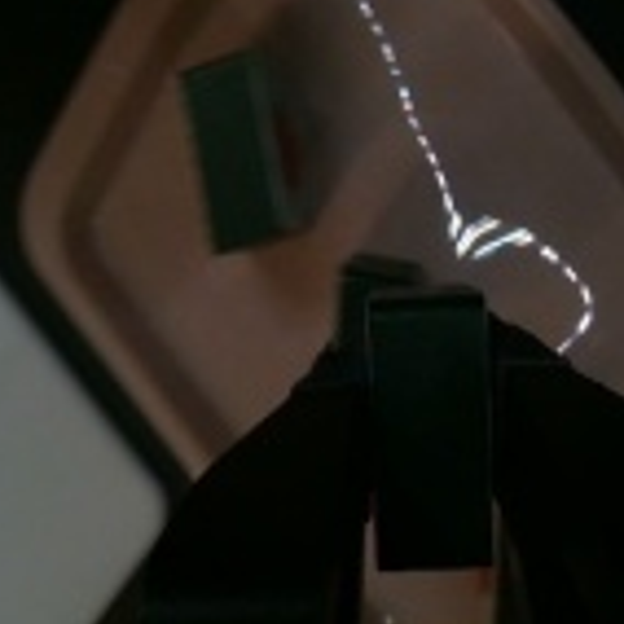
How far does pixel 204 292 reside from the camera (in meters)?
0.220

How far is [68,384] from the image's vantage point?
228 millimetres

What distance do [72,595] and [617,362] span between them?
0.596 ft

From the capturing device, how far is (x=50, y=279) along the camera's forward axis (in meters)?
0.220

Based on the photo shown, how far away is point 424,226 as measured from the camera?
0.685ft

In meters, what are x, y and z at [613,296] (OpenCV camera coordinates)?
(0.092, -0.003, 0.202)

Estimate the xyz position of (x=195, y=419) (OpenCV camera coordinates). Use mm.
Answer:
(-35, 25, 217)

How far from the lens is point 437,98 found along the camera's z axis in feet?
0.675

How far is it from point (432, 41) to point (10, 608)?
191mm

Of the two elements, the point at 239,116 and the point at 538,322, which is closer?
the point at 239,116

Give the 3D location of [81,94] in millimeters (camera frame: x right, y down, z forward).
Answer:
(-69, -49, 214)

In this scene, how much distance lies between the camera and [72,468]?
0.754 feet

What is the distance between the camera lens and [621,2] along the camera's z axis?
0.196m

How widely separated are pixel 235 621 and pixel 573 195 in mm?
164

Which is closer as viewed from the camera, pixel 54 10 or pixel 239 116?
pixel 239 116

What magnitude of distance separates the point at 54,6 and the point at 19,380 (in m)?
0.089

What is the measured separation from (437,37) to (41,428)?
0.155 metres

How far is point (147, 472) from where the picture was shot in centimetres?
22.6

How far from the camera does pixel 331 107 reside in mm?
211

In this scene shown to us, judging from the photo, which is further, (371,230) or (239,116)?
(371,230)

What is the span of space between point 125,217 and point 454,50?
11.0 centimetres
